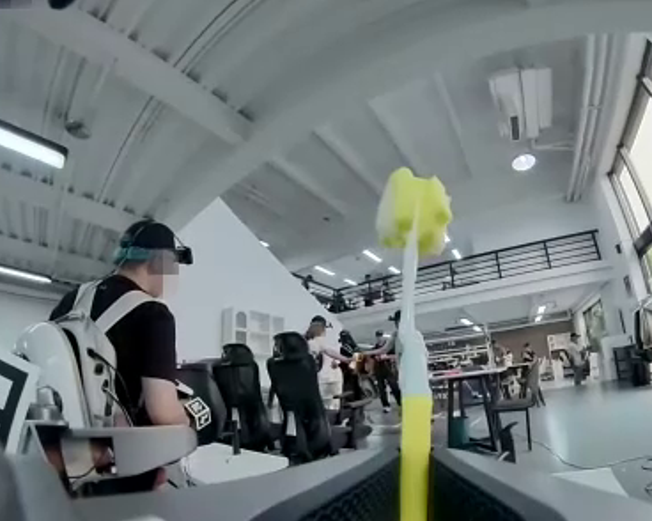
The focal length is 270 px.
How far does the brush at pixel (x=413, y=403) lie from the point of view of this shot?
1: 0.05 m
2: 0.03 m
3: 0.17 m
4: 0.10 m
4
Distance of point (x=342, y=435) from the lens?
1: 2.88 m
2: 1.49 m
2
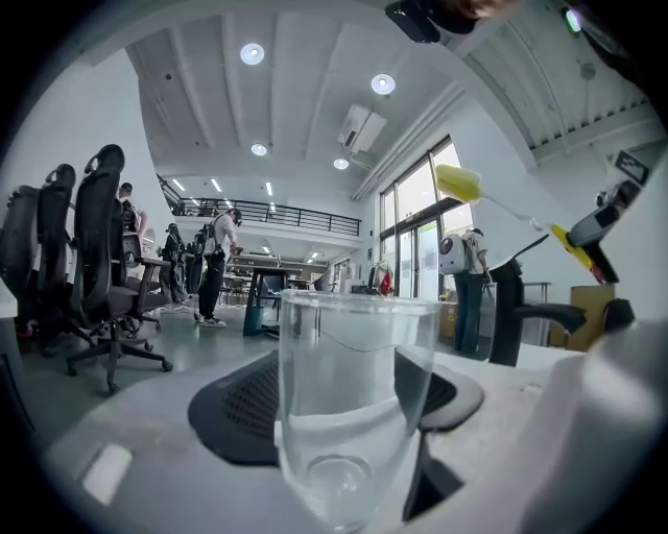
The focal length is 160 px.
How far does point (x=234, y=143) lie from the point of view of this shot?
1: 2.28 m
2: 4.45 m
2
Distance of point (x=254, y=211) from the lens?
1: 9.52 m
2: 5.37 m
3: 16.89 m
2
